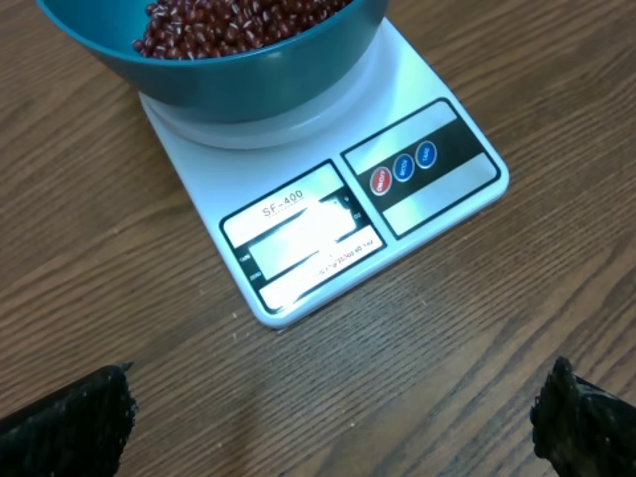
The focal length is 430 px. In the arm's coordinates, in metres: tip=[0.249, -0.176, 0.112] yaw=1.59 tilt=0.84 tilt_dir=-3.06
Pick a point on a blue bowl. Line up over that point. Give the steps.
Blue bowl: pixel (244, 86)
Going straight down, the gripper lands at: (353, 403)
Error right in the image ≈ -0.042 m
Error up in the image ≈ 0.115 m
Image right, in the arm's axes = (cos(yaw), sin(yaw)) = (cos(1.59), sin(1.59)) = (-0.019, 1.000)
Image up, in the arm's axes = (-sin(yaw), cos(yaw)) = (-1.000, -0.019)
Move = error right · image right + error up · image up = -0.042 · (-0.019, 1.000) + 0.115 · (-1.000, -0.019) = (-0.114, -0.044) m
Goal = tip + move = (0.249, -0.176) + (-0.114, -0.044) = (0.135, -0.220) m
Distance to move = √((-0.114)² + (-0.044)²) = 0.122 m
Lined up to begin with (within 0.02 m)? 0.122 ≥ 0.02, so no
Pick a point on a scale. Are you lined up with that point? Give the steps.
Scale: pixel (330, 184)
Going straight down, the gripper lands at: (353, 403)
Error right in the image ≈ -0.012 m
Error up in the image ≈ 0.106 m
Image right, in the arm's axes = (cos(yaw), sin(yaw)) = (cos(1.59), sin(1.59)) = (-0.019, 1.000)
Image up, in the arm's axes = (-sin(yaw), cos(yaw)) = (-1.000, -0.019)
Move = error right · image right + error up · image up = -0.012 · (-0.019, 1.000) + 0.106 · (-1.000, -0.019) = (-0.106, -0.014) m
Goal = tip + move = (0.249, -0.176) + (-0.106, -0.014) = (0.143, -0.190) m
Distance to move = √((-0.106)² + (-0.014)²) = 0.107 m
Lined up (within 0.02 m)? 0.107 ≥ 0.02, so no
